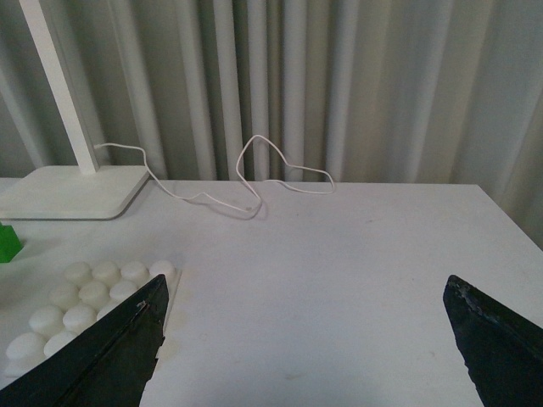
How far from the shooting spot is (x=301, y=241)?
44.5 cm

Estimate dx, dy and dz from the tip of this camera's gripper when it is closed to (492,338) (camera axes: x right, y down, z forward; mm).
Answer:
(45, 9, -20)

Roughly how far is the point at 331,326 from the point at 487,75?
1.592 ft

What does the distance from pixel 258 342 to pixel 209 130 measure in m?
0.389

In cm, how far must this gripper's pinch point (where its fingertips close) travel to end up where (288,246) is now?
33.8

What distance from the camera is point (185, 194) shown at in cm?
55.3

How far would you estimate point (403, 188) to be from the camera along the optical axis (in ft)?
1.865

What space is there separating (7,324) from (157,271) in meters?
0.150

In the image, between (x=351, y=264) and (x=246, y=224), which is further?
(x=246, y=224)

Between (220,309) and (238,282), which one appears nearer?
(220,309)

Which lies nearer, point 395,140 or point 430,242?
point 430,242

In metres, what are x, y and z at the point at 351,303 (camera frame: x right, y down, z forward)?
(0.084, 0.101, 0.353)

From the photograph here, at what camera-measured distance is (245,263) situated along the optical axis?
41.0 cm

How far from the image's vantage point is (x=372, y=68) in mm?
529

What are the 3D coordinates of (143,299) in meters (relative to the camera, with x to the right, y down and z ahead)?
(-0.032, 0.023, 0.085)

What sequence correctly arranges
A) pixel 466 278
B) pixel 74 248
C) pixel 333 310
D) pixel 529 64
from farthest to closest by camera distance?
pixel 529 64
pixel 74 248
pixel 466 278
pixel 333 310

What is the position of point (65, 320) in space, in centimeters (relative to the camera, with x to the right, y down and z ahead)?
(-18.8, 10.3, 30.6)

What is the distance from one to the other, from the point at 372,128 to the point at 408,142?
0.224ft

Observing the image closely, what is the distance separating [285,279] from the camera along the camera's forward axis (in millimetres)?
385

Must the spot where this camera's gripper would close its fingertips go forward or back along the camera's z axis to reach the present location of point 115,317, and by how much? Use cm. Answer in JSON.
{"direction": "back", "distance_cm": 2.2}

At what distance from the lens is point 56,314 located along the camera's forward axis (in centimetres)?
31.4

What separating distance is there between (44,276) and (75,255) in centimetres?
4.3

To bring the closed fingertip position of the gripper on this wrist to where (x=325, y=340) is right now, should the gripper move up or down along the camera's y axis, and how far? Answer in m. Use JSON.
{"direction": "down", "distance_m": 0.102}

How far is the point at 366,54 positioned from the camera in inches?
20.34

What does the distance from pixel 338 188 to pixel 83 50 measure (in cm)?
47.2

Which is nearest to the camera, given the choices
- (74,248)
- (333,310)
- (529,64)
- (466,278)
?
(333,310)

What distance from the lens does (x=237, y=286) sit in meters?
0.377
